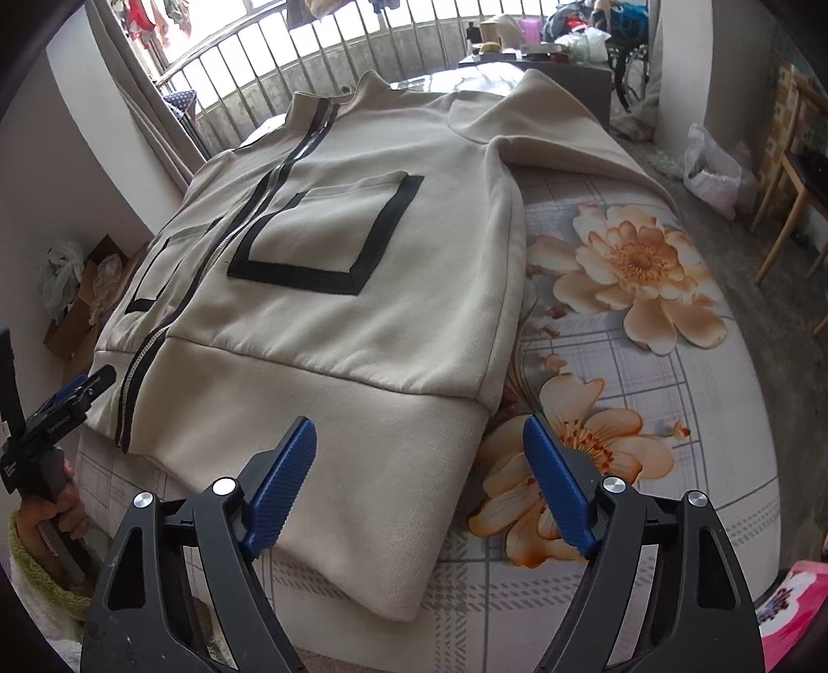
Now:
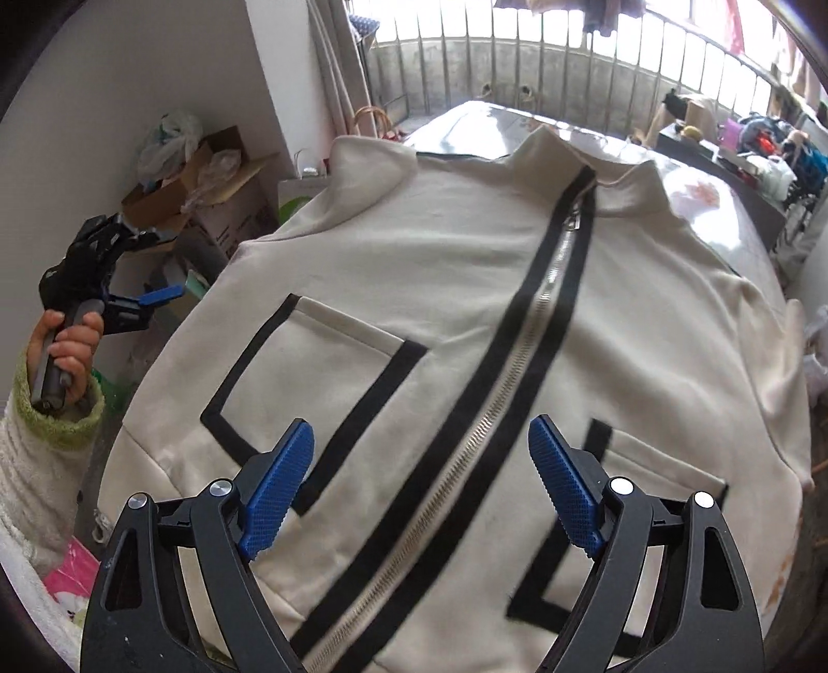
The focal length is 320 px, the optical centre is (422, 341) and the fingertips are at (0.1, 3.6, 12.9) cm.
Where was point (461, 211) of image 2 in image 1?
[256, 162]
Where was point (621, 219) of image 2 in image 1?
[351, 113]
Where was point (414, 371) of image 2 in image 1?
[213, 228]
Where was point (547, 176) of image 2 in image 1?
[302, 118]
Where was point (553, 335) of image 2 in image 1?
[281, 177]
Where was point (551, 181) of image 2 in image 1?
[305, 119]
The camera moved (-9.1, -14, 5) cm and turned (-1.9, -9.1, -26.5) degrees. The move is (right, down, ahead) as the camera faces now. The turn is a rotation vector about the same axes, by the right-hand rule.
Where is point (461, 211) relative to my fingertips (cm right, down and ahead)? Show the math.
In image 1: (256, 162)
Lens distortion: too large to triangulate
Depth by eye ≈ 26.6 cm
Right of the camera ≈ 3.5 cm
Down from the camera ≈ -11.5 cm
Offset = (right, down, depth) - fingertips = (3.5, -11.5, 26.6) - (0.1, 3.6, 12.9) = (3.4, -15.1, 13.7) cm
Would the fingertips close on that exact spot? no
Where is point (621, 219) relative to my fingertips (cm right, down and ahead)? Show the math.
In image 1: (351, 113)
Lens distortion: too large to triangulate
Depth by eye ≈ 24.0 cm
Right of the camera ≈ 18.5 cm
Down from the camera ≈ -11.4 cm
Offset = (right, down, depth) - fingertips = (18.5, -11.4, 24.0) - (0.1, 3.6, 12.9) = (18.4, -15.0, 11.1) cm
Would the fingertips close on that exact spot? no
